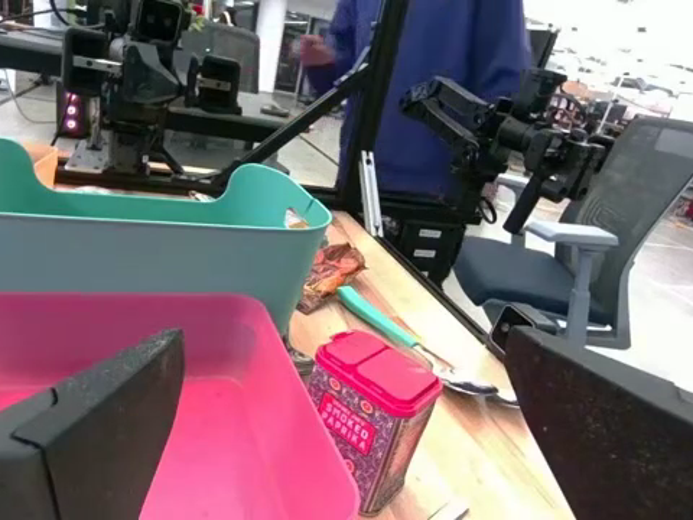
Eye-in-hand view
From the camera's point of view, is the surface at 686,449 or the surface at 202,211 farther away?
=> The surface at 202,211.
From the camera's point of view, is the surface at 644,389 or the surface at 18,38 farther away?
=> The surface at 18,38.
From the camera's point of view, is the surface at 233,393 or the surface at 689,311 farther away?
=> The surface at 689,311.
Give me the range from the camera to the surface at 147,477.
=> 8.5 centimeters.
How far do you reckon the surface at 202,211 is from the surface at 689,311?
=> 325.4 centimeters.
